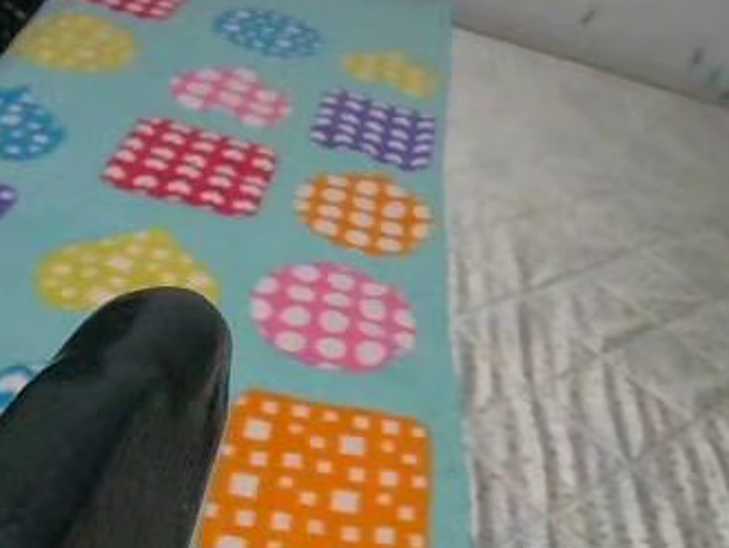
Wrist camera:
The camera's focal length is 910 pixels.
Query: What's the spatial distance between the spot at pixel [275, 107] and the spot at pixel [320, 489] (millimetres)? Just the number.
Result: 491
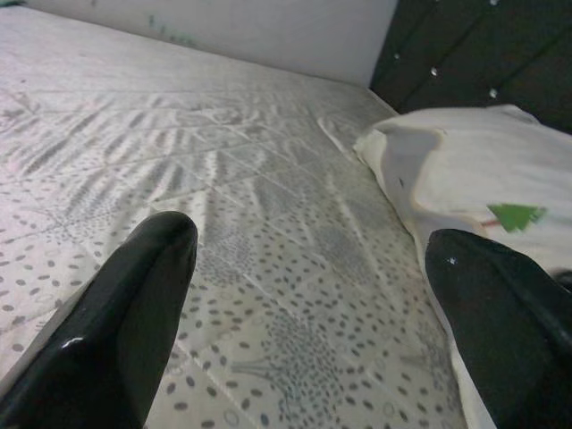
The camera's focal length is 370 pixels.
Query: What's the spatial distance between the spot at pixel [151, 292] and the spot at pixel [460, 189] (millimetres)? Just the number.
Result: 417
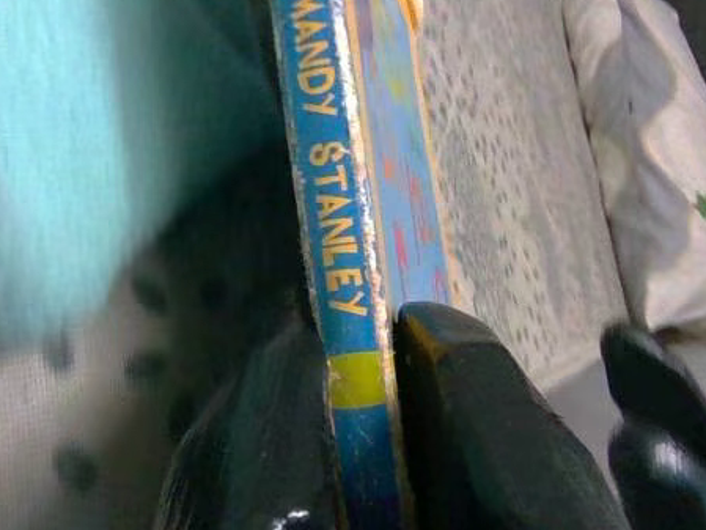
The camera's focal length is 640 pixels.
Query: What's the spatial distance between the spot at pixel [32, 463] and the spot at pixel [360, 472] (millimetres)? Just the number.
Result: 45
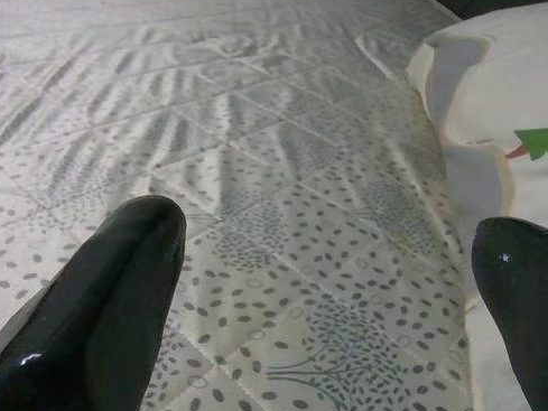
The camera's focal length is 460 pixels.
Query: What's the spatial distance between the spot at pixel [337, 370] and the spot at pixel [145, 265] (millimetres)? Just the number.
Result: 239
